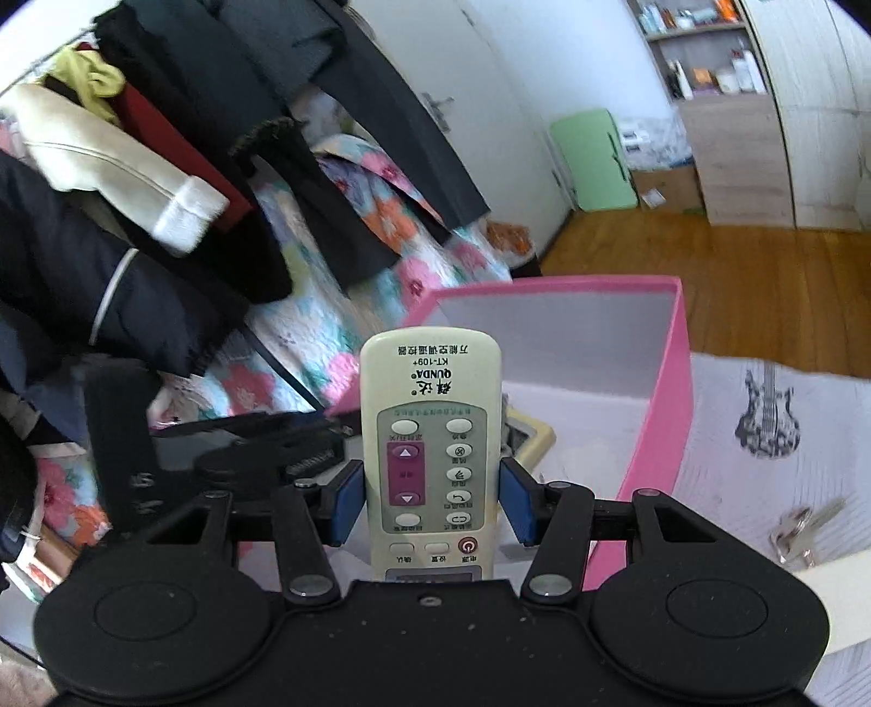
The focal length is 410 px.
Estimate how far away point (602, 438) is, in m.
0.273
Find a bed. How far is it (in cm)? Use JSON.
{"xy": [762, 414], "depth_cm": 20.8}
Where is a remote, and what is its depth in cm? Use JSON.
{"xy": [431, 435], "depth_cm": 12.0}
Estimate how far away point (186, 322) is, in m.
0.523
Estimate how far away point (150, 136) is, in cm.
48.2
